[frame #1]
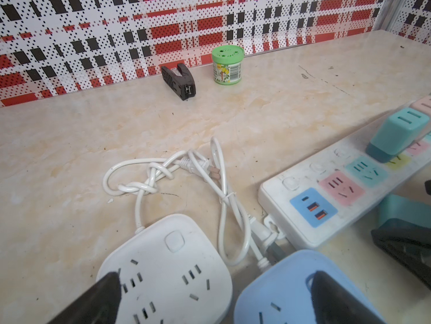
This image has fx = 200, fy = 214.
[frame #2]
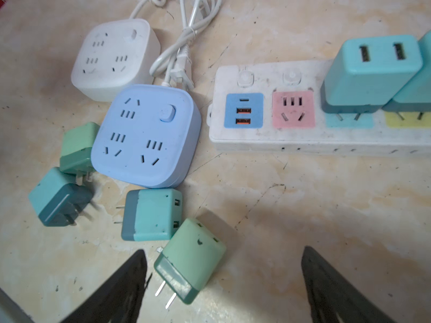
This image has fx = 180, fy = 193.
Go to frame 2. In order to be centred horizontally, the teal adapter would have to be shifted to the left.
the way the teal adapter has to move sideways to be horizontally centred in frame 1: left.
